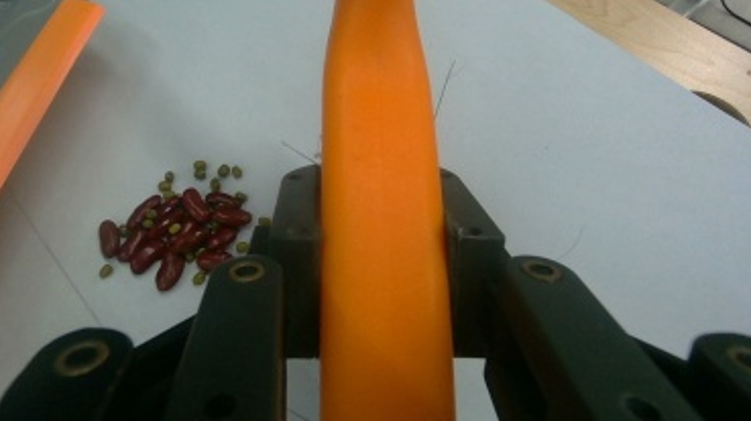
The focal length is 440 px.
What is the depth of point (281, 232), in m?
0.08
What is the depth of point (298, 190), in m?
0.10
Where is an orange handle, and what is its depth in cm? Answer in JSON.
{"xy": [385, 304], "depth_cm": 7.5}
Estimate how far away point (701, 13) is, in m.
1.41
